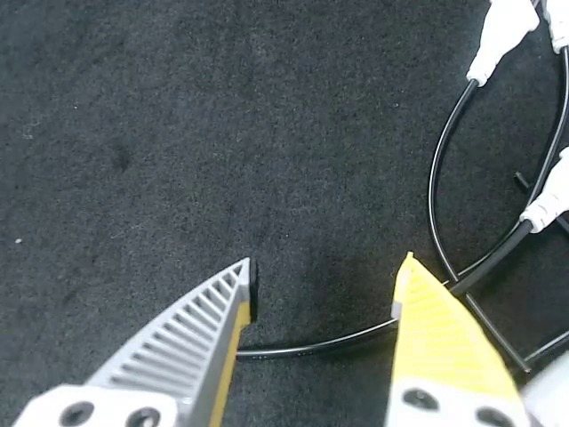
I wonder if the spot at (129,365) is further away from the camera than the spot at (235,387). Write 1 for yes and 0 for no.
0
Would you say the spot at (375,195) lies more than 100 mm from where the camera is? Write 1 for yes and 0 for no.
1
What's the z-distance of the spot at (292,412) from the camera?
~154 mm
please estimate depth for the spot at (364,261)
~164 mm
